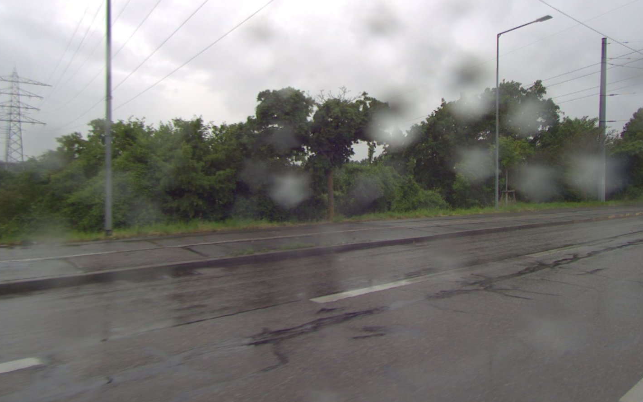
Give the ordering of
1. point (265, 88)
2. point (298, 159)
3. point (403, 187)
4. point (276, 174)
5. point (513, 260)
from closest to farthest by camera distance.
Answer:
1. point (513, 260)
2. point (265, 88)
3. point (276, 174)
4. point (298, 159)
5. point (403, 187)

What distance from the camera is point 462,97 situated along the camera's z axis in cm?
3075

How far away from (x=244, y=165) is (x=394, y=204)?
11.0 m

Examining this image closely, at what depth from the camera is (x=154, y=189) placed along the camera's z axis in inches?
549

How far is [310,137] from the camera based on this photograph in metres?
14.7

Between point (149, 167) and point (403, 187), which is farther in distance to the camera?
point (403, 187)

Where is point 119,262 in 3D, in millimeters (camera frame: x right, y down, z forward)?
(-3420, 993, 7634)

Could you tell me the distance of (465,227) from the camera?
46.9 ft

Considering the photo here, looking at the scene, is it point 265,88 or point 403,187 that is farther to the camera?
point 403,187

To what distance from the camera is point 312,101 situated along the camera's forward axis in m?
13.9

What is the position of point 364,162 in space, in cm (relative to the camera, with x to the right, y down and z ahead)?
(207, -178, 2167)

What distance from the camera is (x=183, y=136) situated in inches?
580

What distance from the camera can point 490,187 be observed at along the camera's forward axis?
26828 mm

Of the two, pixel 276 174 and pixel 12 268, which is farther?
pixel 276 174

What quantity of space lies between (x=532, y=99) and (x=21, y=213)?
107 feet

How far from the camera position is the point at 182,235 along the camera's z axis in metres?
11.2

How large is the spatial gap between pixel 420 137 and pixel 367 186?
407 inches

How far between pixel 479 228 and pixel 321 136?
229 inches

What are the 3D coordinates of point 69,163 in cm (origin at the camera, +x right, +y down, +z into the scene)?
(-868, -124, 1535)

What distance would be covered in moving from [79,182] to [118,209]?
2.53m

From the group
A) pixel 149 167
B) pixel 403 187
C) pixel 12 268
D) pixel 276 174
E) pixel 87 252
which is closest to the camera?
pixel 12 268

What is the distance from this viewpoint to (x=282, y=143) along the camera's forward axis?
14.4 metres

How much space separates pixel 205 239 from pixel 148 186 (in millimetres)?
4625
